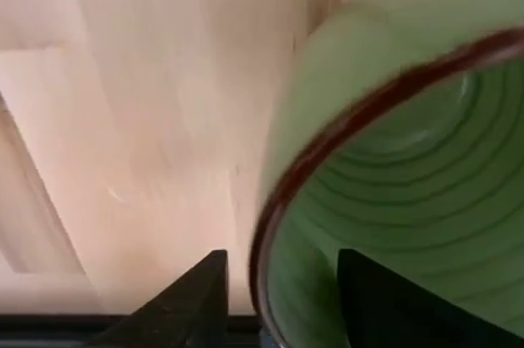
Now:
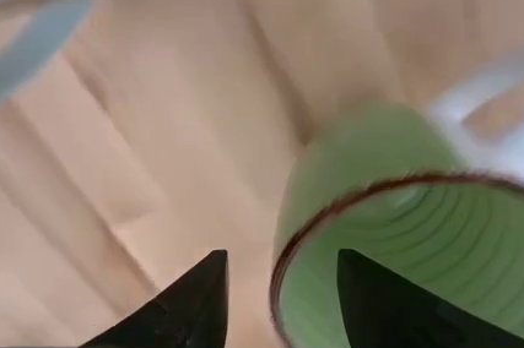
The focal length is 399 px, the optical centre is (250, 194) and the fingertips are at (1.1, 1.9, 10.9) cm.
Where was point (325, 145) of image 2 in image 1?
[362, 15]
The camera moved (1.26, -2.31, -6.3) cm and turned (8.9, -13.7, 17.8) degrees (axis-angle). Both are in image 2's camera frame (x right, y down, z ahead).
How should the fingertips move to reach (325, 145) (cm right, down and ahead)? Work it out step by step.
Same point in image 1: (362, 15)
Lens distortion: small
Corrected for the turn = (362, 15) rotated by (-8.9, 13.7, -17.8) degrees = (407, 33)
Disparity in y = 33 - 145 = -112 px
Pixels from centre = 33 - 194 = -161 px
Depth = (focal length * move down - pixels from centre * move ahead) / disparity = (399 * (-2.31) - (-161) * (-6.3)) / (-112) = (-921.69 - 1014.3) / (-112) = -1935.99 / (-112) = 17.3 cm
Right of the camera = (x - centre x) * depth / focal length = (325 - 250) * 17.3 / 399 = 3.3 cm
Down from the camera = (y - centre y) * depth / focal length = (145 - 194) * 17.3 / 399 = -2.1 cm
Offset = (right, down, depth) - fingertips = (3.3, -2.1, 17.3) - (1.1, 1.9, 10.9) = (2.2, -4.0, 6.4) cm
Between the fingers? no
